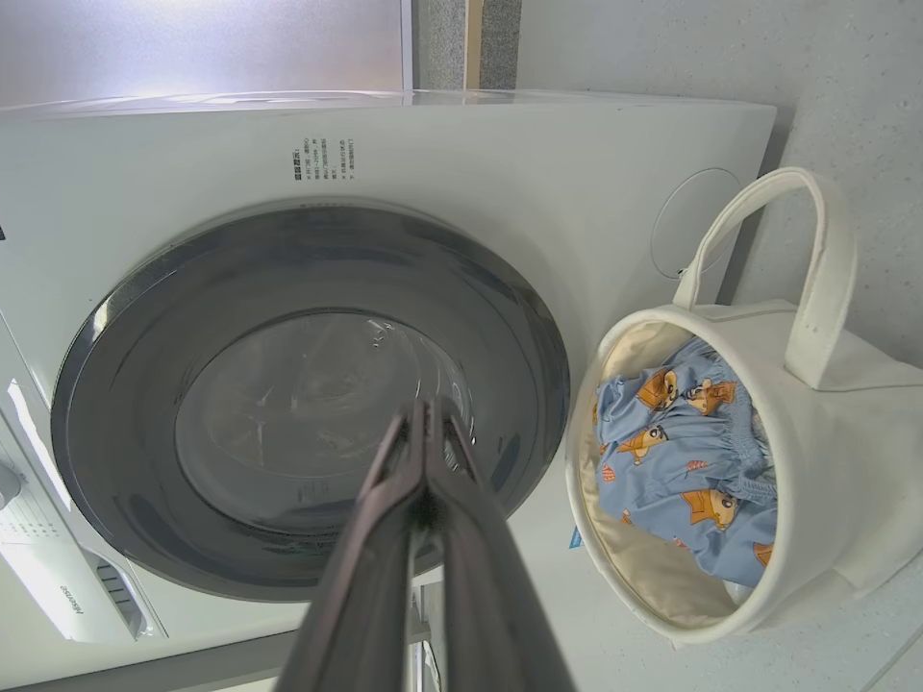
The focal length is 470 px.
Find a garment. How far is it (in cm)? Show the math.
Location: (685, 479)
Endpoints: (679, 347), (690, 550)
Span in pixels = √((690 - 679)² + (550 - 347)²) = 203 px
Physical span ≈ 18.4 cm
Depth = focal length · physical span / span in pixels = 470 · 18.4 / 203 = 42.6 cm
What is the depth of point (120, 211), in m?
0.356
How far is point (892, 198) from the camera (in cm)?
37.5
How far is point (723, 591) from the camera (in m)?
0.431
